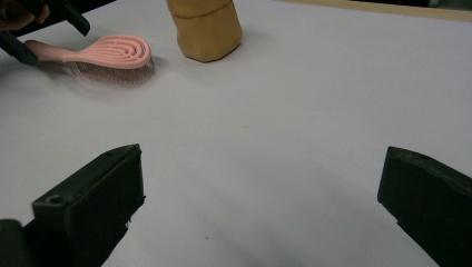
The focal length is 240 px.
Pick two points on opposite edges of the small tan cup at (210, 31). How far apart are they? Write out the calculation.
True span ≈ 8.0 cm
Endpoints: (177, 31), (241, 31)
Span in pixels = 241 − 177 = 64 px
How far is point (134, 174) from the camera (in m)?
0.081
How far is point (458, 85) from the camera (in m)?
0.218
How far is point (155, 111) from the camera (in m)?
0.251
